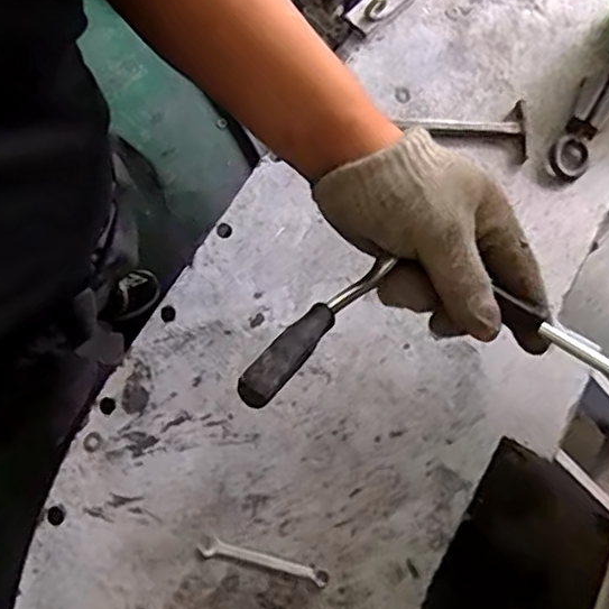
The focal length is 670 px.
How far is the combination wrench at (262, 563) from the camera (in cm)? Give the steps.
Edges: (197, 545), (328, 578)
Actual span across the view ≈ 17.0 cm
Span in pixels = √((328 − 197)² + (578 − 545)²) = 135 px
Distance = focal length × actual span / span in pixels = 670 × 17.0 / 135 = 84.4 cm
